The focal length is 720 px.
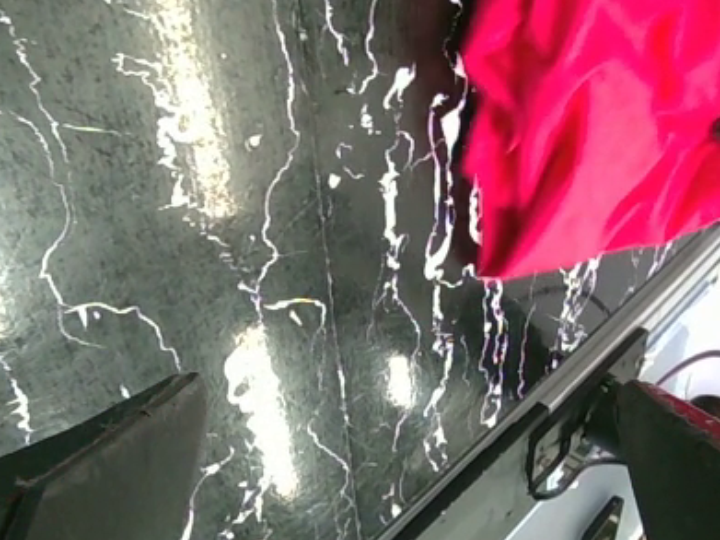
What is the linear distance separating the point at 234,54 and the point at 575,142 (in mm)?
183

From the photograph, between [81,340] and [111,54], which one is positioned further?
[81,340]

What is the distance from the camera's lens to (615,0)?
0.32 m

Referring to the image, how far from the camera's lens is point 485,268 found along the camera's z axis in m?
0.42

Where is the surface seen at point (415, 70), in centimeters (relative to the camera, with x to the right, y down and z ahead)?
(2.6, -9.0, 32.9)

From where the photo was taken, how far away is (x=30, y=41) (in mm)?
212

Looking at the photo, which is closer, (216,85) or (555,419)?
(216,85)

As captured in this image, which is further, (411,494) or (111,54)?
(411,494)

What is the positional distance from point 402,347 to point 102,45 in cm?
23.3

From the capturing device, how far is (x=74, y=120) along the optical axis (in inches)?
8.99

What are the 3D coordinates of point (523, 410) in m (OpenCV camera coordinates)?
(0.133, 0.114, 0.569)

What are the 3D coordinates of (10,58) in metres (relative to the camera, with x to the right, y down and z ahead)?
(-0.097, -0.059, 0.209)

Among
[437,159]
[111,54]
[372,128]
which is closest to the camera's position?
[111,54]

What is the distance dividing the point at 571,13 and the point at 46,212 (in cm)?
23.1

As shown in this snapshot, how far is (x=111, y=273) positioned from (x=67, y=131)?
52 millimetres

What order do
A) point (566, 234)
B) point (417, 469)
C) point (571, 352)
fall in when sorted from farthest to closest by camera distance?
point (571, 352) → point (417, 469) → point (566, 234)

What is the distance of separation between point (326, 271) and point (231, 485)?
0.11 m

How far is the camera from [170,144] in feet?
0.83

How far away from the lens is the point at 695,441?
103 millimetres

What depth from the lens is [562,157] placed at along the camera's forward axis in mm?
366

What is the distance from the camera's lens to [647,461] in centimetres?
12.4

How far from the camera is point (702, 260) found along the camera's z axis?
0.78 metres

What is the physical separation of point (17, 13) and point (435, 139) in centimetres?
19.9
